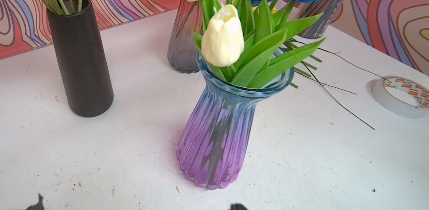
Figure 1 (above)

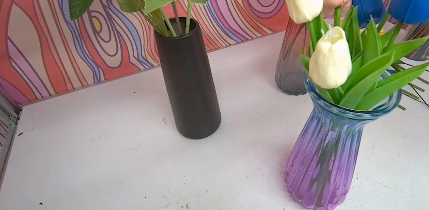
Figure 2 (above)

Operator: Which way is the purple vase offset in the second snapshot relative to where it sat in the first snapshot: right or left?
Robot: right
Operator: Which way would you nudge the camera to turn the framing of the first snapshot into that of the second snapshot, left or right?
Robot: left
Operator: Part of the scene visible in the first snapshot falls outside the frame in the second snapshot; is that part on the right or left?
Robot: right
